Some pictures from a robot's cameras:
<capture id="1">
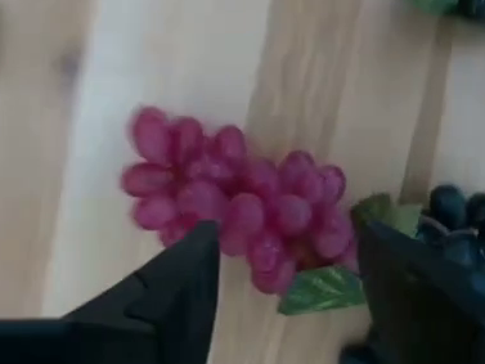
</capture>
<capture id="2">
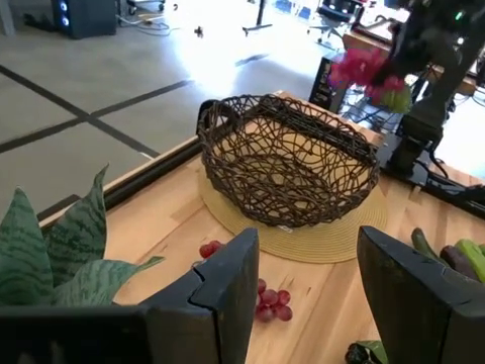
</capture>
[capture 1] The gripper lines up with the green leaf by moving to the right.
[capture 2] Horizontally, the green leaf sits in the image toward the left.
